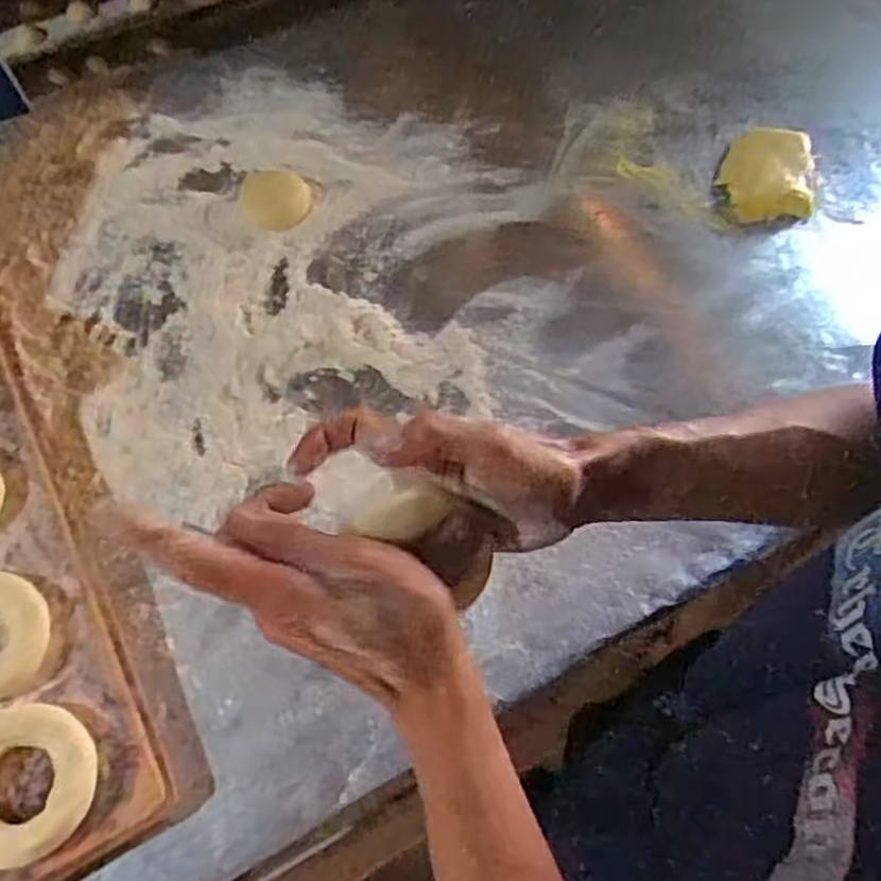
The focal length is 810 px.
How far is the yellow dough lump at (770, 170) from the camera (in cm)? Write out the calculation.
Endpoints: (714, 180), (814, 180)
Real span ≈ 8.4 cm
Span in pixels = 814 - 714 = 100 px
Distance = focal length · real span / span in pixels = 810 · 8.4 / 100 = 68.0 cm
